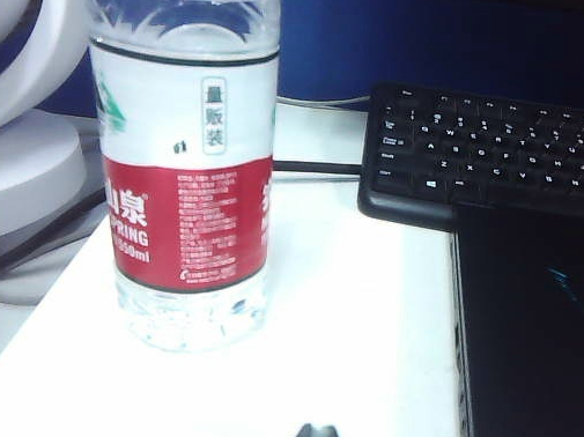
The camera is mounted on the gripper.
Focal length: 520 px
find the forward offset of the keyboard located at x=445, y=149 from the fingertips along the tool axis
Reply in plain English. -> Along where the gripper points, the separation between its tips and the keyboard is 299 mm.
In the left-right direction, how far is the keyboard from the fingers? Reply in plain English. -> The lateral shift required before the jaws line up with the keyboard is 63 mm to the right.
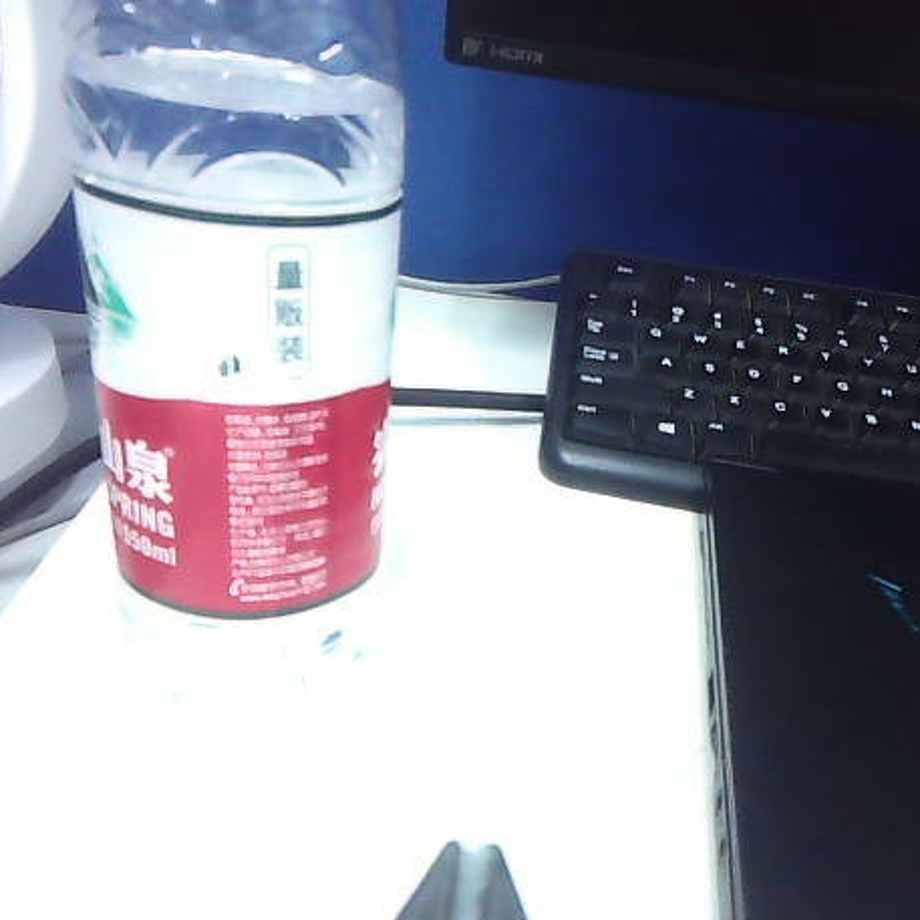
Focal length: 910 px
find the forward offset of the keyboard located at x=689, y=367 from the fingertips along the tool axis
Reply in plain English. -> Along where the gripper points, the separation between its tips and the keyboard is 299 mm.
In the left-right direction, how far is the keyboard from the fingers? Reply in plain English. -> The lateral shift required before the jaws line up with the keyboard is 61 mm to the right.
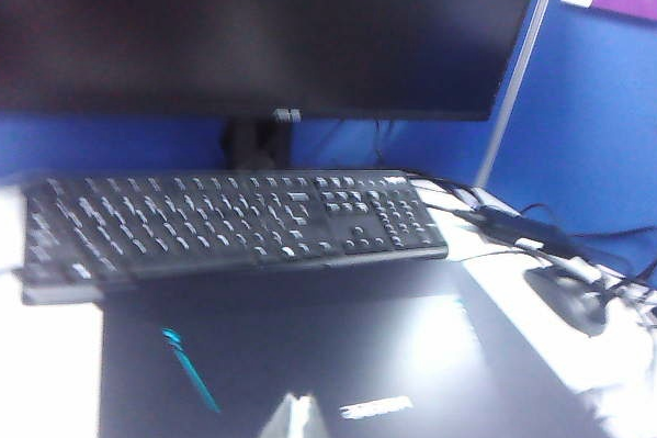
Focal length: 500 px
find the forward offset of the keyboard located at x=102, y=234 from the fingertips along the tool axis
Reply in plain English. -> Along where the gripper points, the separation between its tips and the keyboard is 322 mm.
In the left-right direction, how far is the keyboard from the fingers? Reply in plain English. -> The lateral shift required before the jaws line up with the keyboard is 219 mm to the left.
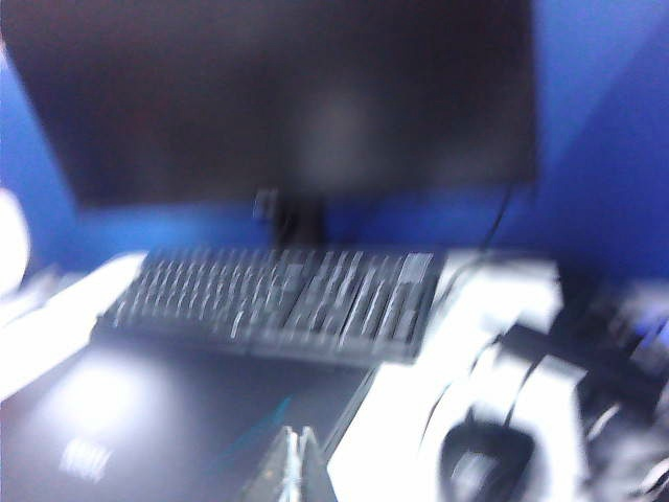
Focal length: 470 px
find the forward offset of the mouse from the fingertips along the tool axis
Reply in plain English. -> Along where the gripper points, the separation between its tips and the mouse is 129 mm.
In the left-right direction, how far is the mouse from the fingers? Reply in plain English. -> The lateral shift required before the jaws line up with the mouse is 98 mm to the right.
